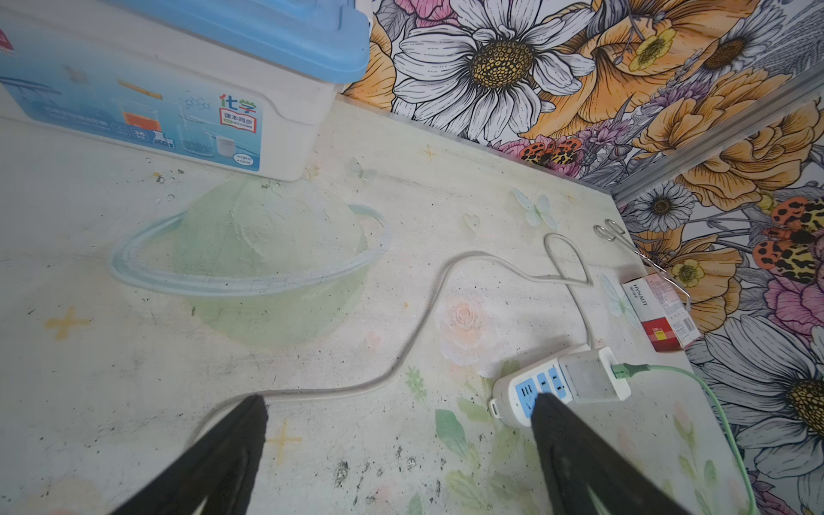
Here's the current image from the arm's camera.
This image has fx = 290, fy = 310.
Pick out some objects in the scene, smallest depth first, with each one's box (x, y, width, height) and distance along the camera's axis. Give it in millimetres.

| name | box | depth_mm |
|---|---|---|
| plastic storage box | [0, 0, 372, 180] | 232 |
| green cable | [612, 364, 146, 151] | 341 |
| white power strip | [488, 345, 142, 82] | 367 |
| red and white box | [622, 274, 79, 78] | 545 |
| metal scissors | [593, 219, 98, 93] | 685 |

